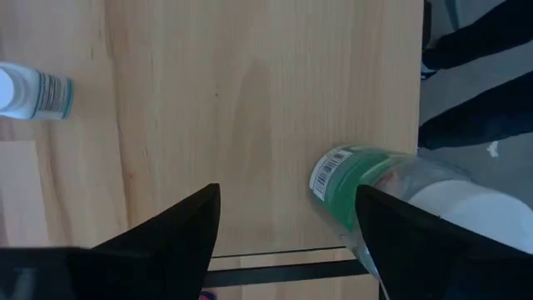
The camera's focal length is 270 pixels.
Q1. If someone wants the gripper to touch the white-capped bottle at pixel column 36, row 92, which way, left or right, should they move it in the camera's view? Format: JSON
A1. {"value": "left"}

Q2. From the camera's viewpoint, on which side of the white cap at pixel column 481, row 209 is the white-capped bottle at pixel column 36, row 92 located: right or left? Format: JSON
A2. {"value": "left"}

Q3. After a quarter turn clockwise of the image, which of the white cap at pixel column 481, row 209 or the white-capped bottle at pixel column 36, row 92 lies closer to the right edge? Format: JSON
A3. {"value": "the white-capped bottle"}

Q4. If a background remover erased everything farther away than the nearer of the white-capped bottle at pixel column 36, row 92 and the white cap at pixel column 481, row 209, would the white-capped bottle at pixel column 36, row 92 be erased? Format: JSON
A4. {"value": "yes"}

